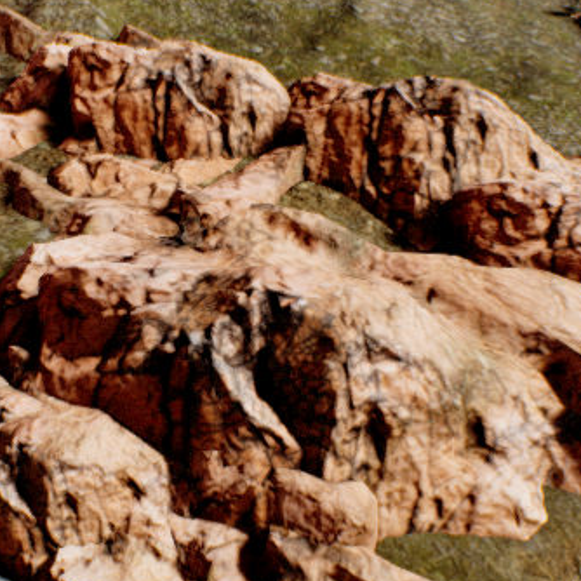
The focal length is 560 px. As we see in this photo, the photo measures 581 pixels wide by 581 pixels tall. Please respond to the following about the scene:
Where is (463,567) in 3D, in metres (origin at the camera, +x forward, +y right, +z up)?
(21.03, 5.78, -9.67)

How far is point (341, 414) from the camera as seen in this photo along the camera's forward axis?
19790mm

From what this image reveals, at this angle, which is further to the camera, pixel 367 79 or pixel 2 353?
pixel 367 79

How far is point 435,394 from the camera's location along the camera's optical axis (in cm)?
2165

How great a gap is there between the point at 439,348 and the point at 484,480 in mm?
5134

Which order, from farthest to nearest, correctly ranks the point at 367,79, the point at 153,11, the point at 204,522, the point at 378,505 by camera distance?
1. the point at 153,11
2. the point at 367,79
3. the point at 378,505
4. the point at 204,522

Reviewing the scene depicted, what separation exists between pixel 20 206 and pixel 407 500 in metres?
27.4

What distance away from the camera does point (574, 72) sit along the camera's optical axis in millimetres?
62909

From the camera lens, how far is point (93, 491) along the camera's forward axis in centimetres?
1787

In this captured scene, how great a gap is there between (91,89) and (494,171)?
97.0ft

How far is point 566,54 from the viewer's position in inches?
2617

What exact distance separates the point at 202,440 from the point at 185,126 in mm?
27322

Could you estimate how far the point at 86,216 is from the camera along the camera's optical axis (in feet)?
103

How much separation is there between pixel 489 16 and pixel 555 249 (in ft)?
168

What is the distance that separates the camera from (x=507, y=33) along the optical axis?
230ft

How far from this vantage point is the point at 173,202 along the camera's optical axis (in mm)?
33424

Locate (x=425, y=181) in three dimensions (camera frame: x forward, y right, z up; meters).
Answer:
(38.41, 8.36, 7.14)

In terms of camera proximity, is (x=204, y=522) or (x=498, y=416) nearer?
(x=204, y=522)

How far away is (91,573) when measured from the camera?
676 inches

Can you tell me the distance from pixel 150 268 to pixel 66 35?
3741 centimetres

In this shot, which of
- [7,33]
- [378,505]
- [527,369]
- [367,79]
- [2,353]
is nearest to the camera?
[378,505]

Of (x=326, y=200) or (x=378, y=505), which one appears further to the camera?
(x=326, y=200)

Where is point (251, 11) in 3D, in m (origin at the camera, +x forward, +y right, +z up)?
(63.96, -4.90, 32.26)
